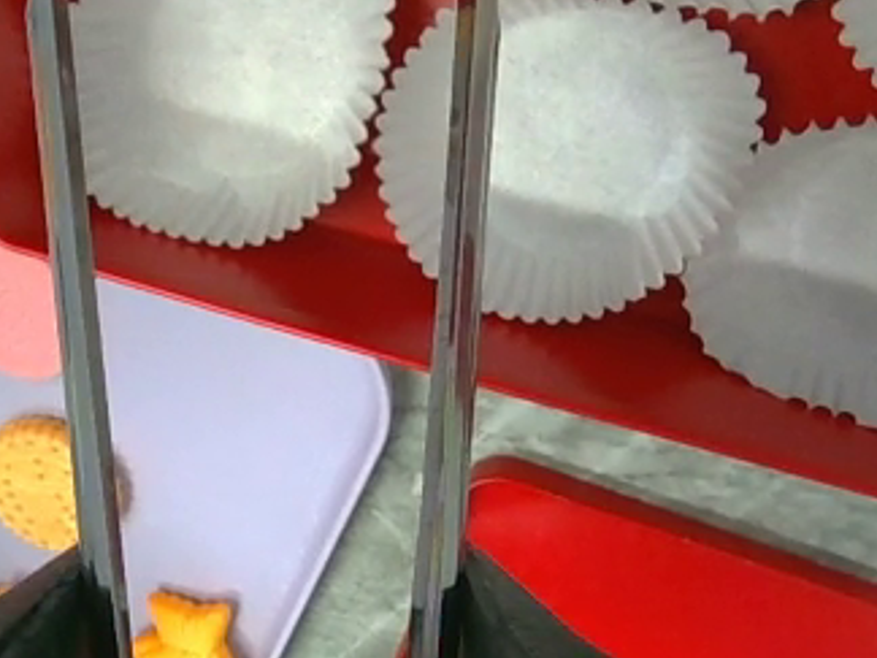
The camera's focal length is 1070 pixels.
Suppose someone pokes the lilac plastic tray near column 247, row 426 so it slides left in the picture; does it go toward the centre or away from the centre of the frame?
away from the centre
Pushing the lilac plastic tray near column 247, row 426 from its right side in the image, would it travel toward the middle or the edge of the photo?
the edge
